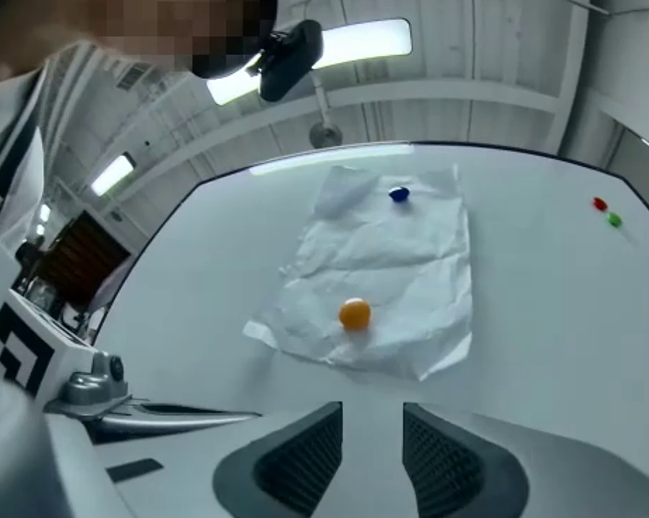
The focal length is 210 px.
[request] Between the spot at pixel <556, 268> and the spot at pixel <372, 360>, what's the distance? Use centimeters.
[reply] 20.7 centimeters
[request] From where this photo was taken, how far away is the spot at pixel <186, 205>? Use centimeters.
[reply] 55.8 centimeters
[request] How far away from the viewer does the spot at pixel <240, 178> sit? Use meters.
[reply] 0.519 meters
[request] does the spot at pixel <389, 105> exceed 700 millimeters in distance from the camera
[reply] yes
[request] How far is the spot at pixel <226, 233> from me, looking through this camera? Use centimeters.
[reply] 35.4 centimeters
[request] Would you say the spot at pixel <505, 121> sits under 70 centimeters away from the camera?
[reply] no
